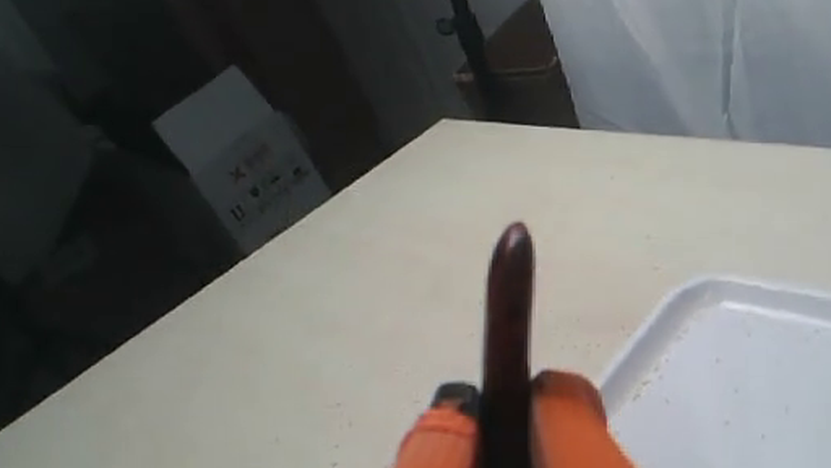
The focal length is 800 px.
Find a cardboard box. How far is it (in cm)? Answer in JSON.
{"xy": [244, 155], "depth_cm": 144.0}
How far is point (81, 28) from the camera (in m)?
1.871
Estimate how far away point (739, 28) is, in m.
0.707
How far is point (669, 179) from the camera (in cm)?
59.0
